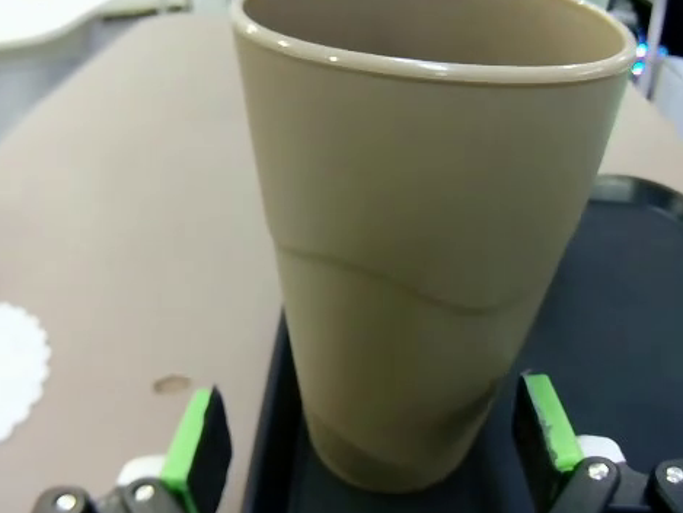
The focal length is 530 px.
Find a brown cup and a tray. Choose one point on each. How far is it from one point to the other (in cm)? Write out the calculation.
Brown cup: at (433, 105), depth ≈ 7.4 cm
Tray: at (663, 349), depth ≈ 21.9 cm
Gap across the image ≈ 17.0 cm
Depth gap = 21.9 − 7.4 = 14.5 cm
Total distance = √(gap across the image² + depth gap²) = √(17.0² + 14.5²) = 22.3 cm
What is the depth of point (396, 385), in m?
0.125
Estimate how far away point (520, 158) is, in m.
0.081
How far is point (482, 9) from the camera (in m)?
0.134
